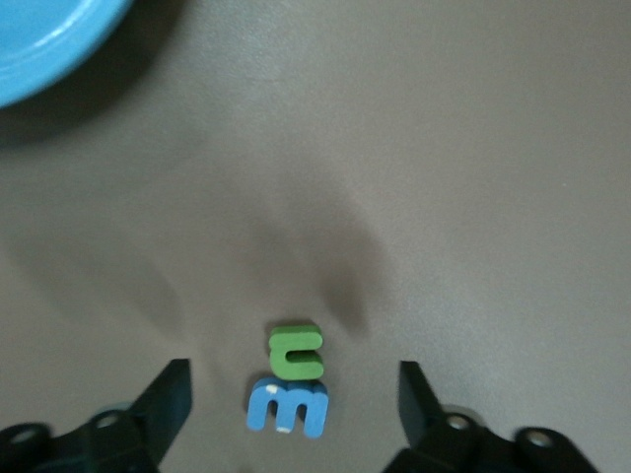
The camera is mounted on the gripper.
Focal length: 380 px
To grab the blue plate at (49, 36), should the gripper move toward the right or left side of the image?
left
If x were measured leftward from the right edge, which of the blue plate at (49, 36) and the image centre would have the higher x, the object or the centre?
the object
